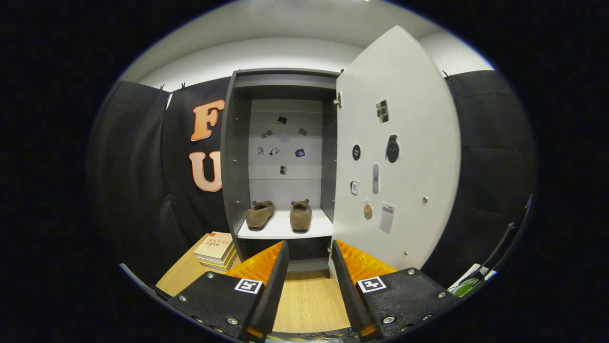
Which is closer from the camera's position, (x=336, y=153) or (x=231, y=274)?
(x=231, y=274)

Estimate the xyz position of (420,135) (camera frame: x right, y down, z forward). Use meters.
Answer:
(0.146, -0.064, 0.159)

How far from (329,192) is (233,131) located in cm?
44.1

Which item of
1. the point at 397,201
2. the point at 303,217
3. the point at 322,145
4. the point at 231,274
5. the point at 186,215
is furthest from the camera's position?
the point at 186,215

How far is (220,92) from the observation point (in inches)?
31.86

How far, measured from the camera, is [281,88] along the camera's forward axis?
0.478m

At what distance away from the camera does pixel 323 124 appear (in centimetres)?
70.3

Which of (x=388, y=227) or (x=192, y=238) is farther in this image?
(x=192, y=238)

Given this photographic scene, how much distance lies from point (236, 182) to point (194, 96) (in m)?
0.993

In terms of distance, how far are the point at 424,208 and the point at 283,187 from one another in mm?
624

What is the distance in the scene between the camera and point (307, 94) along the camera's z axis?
554 mm

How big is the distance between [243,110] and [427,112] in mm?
605

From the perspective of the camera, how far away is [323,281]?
0.534 m

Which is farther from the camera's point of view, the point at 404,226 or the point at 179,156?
the point at 179,156

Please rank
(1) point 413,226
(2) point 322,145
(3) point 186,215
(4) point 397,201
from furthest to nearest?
(3) point 186,215 → (2) point 322,145 → (4) point 397,201 → (1) point 413,226

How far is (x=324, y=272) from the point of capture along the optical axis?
539 millimetres

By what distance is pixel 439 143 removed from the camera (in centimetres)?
12.9

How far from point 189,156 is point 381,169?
113.2 centimetres

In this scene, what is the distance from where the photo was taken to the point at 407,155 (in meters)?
0.190

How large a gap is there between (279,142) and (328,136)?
22.6 centimetres

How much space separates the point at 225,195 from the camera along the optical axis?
0.410 metres

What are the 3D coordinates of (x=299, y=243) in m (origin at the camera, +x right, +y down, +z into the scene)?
(-0.045, 0.361, 0.685)

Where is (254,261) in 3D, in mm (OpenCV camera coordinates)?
(-45, 79, 106)
